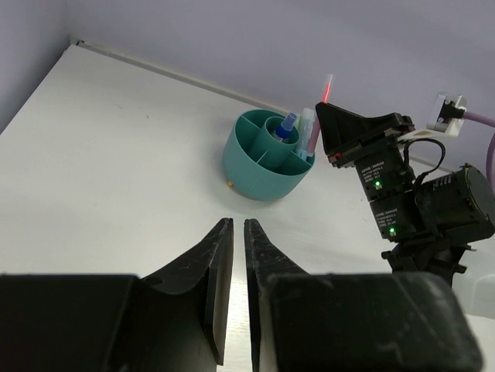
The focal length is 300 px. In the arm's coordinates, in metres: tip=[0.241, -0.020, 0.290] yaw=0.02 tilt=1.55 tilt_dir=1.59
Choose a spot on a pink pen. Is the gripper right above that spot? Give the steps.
Pink pen: pixel (312, 145)
Spot straight below the gripper: (162, 342)
Error right in the image ≈ 0.183 m
Error up in the image ≈ 0.297 m
Image right, in the arm's axes = (cos(yaw), sin(yaw)) = (cos(0.02), sin(0.02)) = (1.000, 0.020)
Image up, in the arm's axes = (-sin(yaw), cos(yaw)) = (-0.020, 1.000)
Move = error right * image right + error up * image up = 0.183 * (1.000, 0.020) + 0.297 * (-0.020, 1.000) = (0.177, 0.301) m
New position = tip + move = (0.241, -0.020) + (0.177, 0.301) = (0.418, 0.281) m
Distance to move = sqrt(0.177^2 + 0.301^2) = 0.349 m
Lined up (within 0.02 m)? 0.349 >= 0.02, so no
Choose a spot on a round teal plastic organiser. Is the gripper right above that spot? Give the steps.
Round teal plastic organiser: pixel (255, 168)
Spot straight below the gripper: (162, 342)
Error right in the image ≈ 0.090 m
Error up in the image ≈ 0.235 m
Image right, in the arm's axes = (cos(yaw), sin(yaw)) = (cos(0.02), sin(0.02)) = (1.000, 0.020)
Image up, in the arm's axes = (-sin(yaw), cos(yaw)) = (-0.020, 1.000)
Move = error right * image right + error up * image up = 0.090 * (1.000, 0.020) + 0.235 * (-0.020, 1.000) = (0.085, 0.237) m
New position = tip + move = (0.241, -0.020) + (0.085, 0.237) = (0.326, 0.217) m
Distance to move = sqrt(0.085^2 + 0.237^2) = 0.252 m
Lined up (within 0.02 m)? 0.252 >= 0.02, so no
